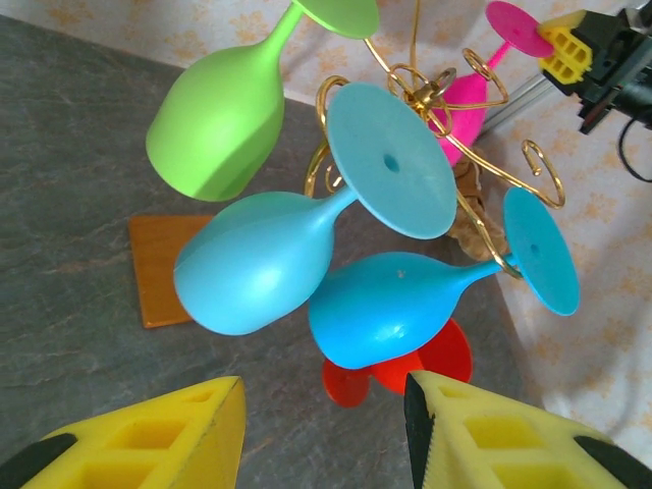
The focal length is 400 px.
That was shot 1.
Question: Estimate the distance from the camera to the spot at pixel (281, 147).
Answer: roughly 0.631 m

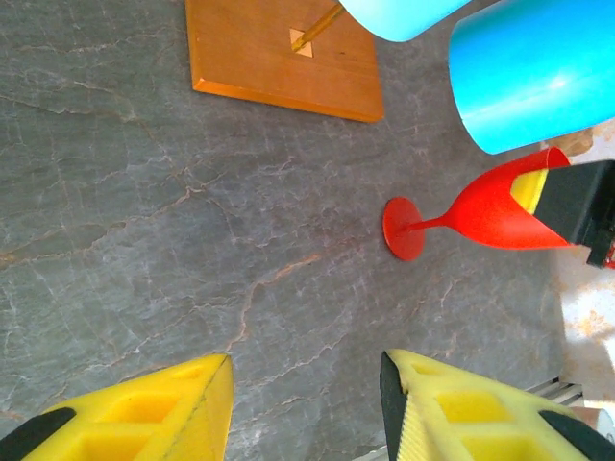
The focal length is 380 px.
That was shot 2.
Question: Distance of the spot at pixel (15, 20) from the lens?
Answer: roughly 0.241 m

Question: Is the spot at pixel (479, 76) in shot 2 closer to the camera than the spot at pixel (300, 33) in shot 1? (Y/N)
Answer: Y

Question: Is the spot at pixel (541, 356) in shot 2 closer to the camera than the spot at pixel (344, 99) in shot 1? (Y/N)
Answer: N

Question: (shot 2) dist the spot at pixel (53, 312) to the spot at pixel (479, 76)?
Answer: roughly 0.280 m

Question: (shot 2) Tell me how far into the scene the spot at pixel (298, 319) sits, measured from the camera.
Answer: roughly 0.339 m

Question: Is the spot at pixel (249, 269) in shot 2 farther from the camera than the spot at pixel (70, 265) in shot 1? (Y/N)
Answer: N

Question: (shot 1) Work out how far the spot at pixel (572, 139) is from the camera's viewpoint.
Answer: roughly 0.752 m

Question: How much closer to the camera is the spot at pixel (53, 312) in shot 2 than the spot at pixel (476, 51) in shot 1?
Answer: 0.458 m

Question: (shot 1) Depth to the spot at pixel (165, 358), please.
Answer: roughly 0.410 m

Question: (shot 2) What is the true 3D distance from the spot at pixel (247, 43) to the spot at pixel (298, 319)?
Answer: roughly 0.244 m

